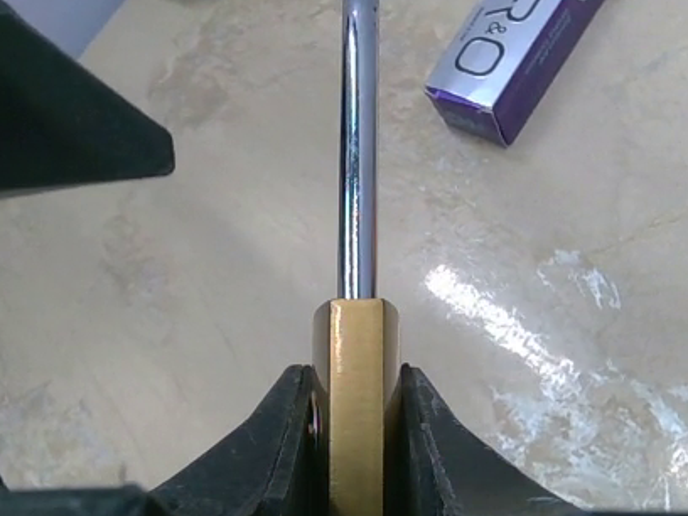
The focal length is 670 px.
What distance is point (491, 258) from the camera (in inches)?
14.50

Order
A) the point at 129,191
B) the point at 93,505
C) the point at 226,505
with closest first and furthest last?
the point at 93,505 → the point at 226,505 → the point at 129,191

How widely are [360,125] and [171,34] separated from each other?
1.639ft

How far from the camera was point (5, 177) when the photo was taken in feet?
0.636

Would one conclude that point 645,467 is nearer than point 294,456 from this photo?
No

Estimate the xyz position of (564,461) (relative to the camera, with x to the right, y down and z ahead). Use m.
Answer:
(0.107, 0.099, 0.313)

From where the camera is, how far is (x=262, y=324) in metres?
0.417

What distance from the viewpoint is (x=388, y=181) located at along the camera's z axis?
1.365 ft

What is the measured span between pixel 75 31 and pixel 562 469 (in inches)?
21.77

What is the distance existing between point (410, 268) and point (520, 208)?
7.1 centimetres

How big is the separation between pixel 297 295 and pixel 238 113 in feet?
0.518

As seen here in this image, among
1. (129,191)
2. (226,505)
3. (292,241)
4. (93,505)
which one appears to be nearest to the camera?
(93,505)

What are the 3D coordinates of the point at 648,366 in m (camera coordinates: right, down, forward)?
(0.147, 0.053, 0.313)

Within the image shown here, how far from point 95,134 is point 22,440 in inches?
14.17

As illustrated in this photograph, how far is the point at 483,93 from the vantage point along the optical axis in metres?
0.360

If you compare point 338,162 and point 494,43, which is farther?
point 338,162

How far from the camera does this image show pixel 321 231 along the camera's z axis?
42.3 cm

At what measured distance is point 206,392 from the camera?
16.40 inches

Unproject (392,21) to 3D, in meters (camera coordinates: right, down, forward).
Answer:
(0.033, -0.161, 0.462)

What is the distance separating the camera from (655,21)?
37.9 cm

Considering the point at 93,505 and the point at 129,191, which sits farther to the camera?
the point at 129,191

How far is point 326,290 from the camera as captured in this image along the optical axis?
406mm

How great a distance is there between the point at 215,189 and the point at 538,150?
22.4 cm
